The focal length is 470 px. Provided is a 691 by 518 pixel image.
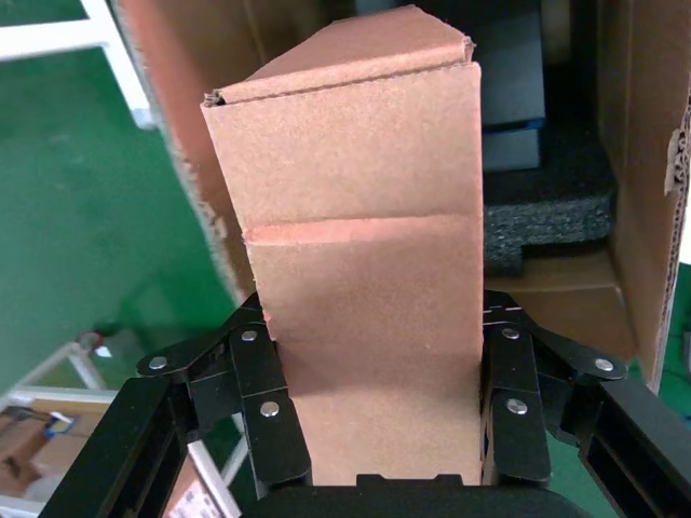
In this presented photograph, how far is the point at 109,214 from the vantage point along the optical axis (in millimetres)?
1581

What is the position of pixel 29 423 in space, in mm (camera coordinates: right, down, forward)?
(-992, 517, 1455)

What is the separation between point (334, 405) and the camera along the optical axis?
0.443ft

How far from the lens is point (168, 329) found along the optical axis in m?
1.845

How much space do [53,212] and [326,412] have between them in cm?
183.8

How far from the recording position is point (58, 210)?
1.641 meters

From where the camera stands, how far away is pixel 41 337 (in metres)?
2.128

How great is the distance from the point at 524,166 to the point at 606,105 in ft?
0.284

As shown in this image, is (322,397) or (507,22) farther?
(507,22)

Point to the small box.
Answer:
(362, 269)

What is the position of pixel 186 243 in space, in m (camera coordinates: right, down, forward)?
(-0.530, -0.052, 1.563)

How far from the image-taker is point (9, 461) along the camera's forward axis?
134.1 cm

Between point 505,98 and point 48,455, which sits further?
point 48,455

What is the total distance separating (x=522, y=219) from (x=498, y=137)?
3.83 inches

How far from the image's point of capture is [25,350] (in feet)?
7.329

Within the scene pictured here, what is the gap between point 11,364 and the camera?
2.346 m

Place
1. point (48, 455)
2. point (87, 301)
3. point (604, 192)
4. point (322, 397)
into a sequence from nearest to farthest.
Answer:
1. point (322, 397)
2. point (604, 192)
3. point (48, 455)
4. point (87, 301)

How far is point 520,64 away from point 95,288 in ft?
5.960
